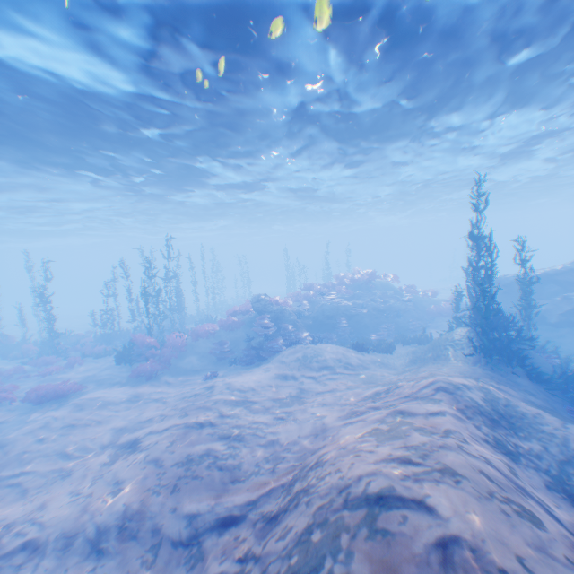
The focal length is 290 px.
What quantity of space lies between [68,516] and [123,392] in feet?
27.5

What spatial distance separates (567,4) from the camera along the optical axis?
8.29 metres

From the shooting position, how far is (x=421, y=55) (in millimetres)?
9969

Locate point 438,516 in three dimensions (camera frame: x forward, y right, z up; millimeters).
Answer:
(2932, 1544, -2341)

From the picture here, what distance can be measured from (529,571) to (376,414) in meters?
4.02

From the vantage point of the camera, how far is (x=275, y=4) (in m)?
7.62

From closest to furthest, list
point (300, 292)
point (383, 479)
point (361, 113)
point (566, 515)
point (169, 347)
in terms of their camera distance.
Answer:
point (383, 479) → point (566, 515) → point (361, 113) → point (169, 347) → point (300, 292)

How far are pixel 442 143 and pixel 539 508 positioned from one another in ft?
65.8

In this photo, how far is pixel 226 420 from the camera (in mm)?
8891

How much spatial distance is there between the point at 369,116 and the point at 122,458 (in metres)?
16.8

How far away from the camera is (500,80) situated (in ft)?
38.8

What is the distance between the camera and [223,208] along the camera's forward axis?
34281mm

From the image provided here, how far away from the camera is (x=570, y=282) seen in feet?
60.0

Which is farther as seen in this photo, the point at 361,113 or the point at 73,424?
the point at 361,113

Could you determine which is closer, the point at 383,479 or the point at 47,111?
the point at 383,479

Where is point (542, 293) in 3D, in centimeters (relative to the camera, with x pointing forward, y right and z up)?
(1995, 1774, -47)

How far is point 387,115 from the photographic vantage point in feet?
46.3

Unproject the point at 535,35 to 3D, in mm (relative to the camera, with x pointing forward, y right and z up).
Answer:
(9414, 8164, 8252)

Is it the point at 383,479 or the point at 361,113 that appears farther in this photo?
the point at 361,113

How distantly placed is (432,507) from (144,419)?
35.6 ft

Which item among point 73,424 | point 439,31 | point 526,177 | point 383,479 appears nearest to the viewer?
point 383,479

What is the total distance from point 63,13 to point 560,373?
62.8ft

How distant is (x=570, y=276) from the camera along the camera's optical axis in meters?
18.2
